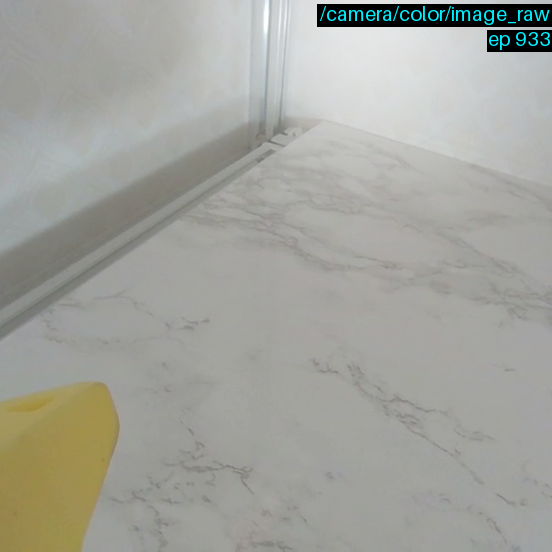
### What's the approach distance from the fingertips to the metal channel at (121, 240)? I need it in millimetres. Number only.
211

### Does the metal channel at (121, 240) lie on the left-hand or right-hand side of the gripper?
left

